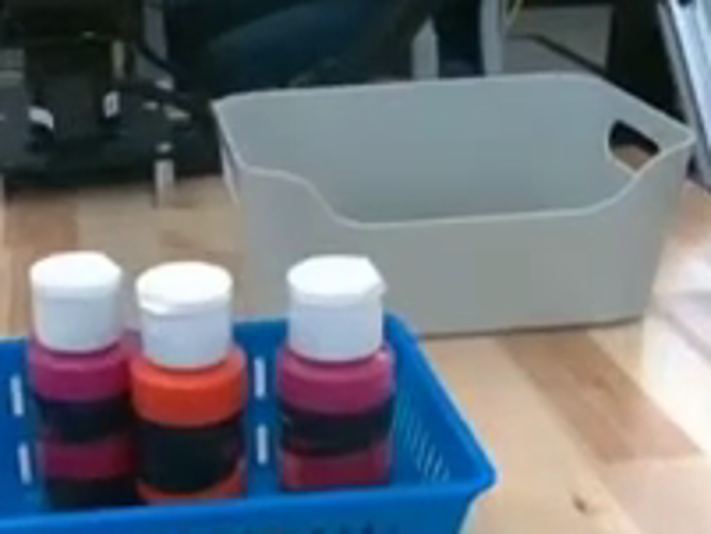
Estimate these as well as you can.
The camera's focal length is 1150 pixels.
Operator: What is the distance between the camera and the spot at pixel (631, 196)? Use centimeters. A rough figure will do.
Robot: approximately 51 centimeters
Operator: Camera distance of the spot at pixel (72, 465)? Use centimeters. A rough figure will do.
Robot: approximately 33 centimeters
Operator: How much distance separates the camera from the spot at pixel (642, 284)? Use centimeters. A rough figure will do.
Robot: approximately 53 centimeters
